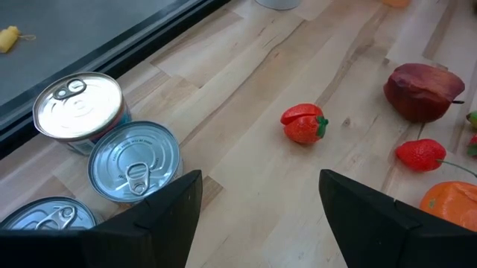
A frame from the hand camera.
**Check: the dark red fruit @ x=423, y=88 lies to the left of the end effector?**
No.

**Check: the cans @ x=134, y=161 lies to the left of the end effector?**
Yes.

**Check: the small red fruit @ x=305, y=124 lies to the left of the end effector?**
No.

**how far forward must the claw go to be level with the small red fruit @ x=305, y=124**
Looks like 15.1 centimetres.

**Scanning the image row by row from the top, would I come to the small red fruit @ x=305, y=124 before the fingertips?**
Yes.

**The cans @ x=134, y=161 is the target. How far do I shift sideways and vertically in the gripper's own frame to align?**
Move 11.2 centimetres left and 4.6 centimetres down.

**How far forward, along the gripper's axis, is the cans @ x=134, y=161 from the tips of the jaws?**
Approx. 11.2 centimetres.

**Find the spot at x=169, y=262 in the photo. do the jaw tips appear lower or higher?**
The jaw tips are higher in the photo.

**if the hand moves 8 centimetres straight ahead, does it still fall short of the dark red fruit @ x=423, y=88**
Yes.

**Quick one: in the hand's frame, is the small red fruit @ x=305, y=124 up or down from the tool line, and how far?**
It's 2.1 centimetres down in the gripper's frame.

